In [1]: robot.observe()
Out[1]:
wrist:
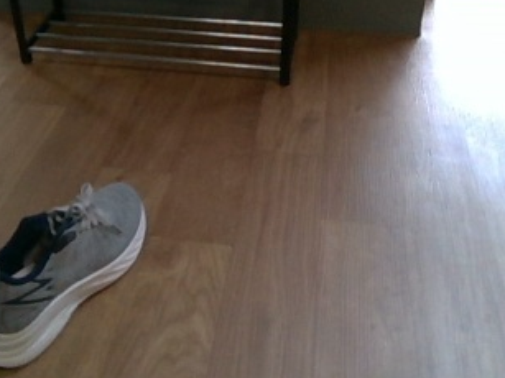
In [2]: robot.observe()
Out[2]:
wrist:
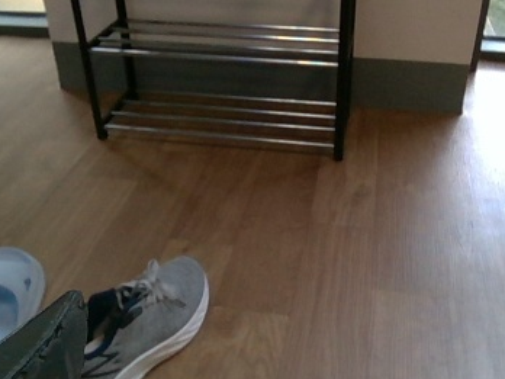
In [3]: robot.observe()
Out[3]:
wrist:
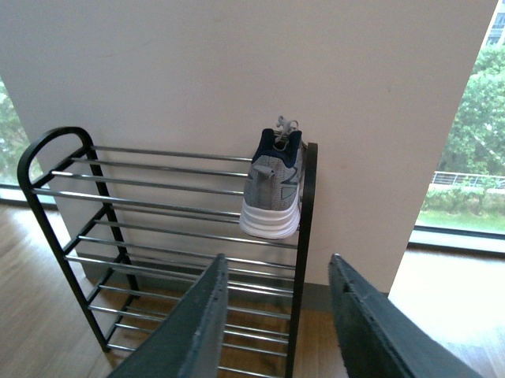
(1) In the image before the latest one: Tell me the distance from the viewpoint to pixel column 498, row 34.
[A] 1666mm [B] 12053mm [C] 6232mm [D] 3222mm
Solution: A
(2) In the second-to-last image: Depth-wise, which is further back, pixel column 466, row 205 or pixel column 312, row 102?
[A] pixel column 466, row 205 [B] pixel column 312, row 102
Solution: B
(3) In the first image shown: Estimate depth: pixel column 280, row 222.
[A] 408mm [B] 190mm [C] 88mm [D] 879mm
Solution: D
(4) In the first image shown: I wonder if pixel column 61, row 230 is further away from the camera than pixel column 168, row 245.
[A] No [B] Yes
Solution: A
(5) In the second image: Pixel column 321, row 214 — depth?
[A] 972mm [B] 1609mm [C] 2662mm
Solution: A
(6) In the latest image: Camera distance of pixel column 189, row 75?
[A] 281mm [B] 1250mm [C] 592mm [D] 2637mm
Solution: C
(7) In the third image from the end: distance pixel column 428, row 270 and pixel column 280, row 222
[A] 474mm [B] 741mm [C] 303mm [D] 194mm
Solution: D
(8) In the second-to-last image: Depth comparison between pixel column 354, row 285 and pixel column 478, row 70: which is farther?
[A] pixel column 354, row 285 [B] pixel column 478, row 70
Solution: B
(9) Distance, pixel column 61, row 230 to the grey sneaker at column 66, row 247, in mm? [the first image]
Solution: 29mm.
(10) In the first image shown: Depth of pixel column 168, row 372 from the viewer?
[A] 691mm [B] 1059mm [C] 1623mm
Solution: A
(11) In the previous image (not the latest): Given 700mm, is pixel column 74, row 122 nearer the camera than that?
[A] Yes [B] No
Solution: B
